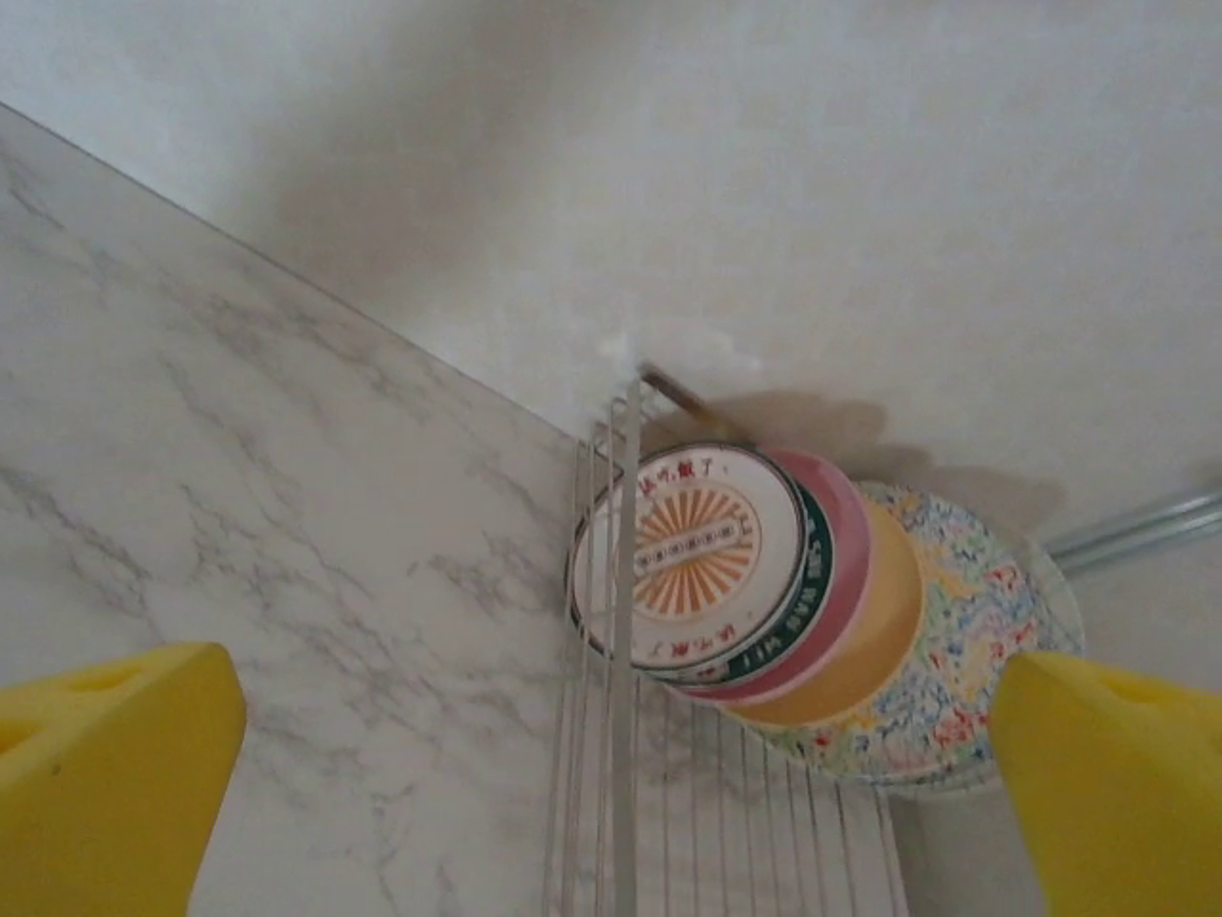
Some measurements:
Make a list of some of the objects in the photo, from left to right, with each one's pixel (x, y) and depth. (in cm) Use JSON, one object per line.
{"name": "metal wire dish rack", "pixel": [661, 805], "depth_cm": 54.2}
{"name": "pink bowl", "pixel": [829, 488], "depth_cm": 52.9}
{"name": "yellow bowl", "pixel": [881, 639], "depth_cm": 52.4}
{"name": "colorful floral plate", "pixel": [984, 608], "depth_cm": 57.3}
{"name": "colorful floral plate", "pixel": [1058, 619], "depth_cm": 55.7}

